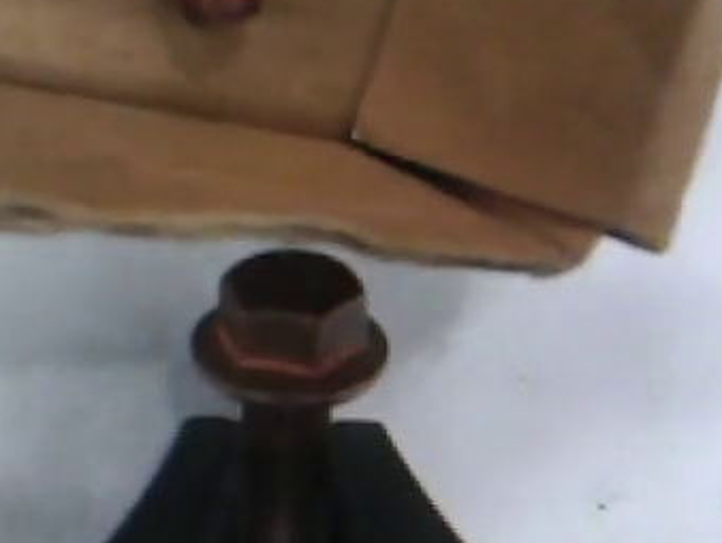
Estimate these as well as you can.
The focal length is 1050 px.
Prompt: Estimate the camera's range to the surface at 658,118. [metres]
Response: about 0.091 metres

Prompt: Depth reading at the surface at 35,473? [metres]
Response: about 0.118 metres

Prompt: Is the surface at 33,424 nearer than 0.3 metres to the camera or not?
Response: yes

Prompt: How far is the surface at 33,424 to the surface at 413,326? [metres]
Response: about 0.048 metres

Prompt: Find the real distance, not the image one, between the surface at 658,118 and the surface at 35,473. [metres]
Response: about 0.076 metres

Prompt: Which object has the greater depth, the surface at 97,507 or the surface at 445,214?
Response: the surface at 97,507

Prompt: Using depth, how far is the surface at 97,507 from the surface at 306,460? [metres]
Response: about 0.033 metres

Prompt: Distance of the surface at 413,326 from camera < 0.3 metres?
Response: yes

